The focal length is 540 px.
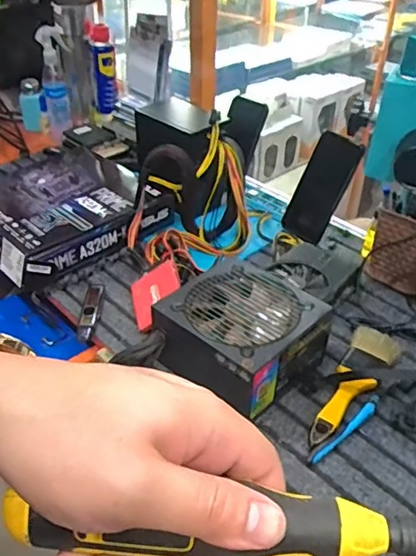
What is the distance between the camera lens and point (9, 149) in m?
1.202

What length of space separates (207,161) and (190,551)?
683 mm

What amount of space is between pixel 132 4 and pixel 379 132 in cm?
102.9

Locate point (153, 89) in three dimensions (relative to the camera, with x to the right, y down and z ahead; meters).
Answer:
(-0.110, -0.371, 1.088)

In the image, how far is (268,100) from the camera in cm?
149.3

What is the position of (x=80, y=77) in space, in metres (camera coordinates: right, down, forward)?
(-0.289, -0.447, 1.222)

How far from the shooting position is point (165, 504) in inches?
7.42

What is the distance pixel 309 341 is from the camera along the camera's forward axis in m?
0.606

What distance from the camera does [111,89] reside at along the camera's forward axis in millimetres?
1201

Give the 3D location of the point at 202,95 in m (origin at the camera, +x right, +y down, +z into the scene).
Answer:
(-0.014, -0.358, 1.096)

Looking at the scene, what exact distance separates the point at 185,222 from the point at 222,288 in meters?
0.224

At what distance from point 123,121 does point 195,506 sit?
1046 mm

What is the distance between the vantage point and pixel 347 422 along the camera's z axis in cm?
58.1

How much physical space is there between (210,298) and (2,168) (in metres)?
0.655

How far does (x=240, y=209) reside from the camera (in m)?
0.822

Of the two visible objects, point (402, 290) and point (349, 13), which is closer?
point (402, 290)

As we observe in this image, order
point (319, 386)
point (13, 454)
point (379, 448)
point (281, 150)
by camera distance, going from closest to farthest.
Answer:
point (13, 454), point (379, 448), point (319, 386), point (281, 150)

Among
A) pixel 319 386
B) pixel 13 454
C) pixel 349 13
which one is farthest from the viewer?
pixel 349 13

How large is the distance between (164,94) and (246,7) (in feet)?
3.868

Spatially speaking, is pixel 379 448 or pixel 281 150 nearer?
pixel 379 448

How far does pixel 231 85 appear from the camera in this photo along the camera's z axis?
1206 millimetres

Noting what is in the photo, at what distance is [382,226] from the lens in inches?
29.90

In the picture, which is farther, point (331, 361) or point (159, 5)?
point (159, 5)
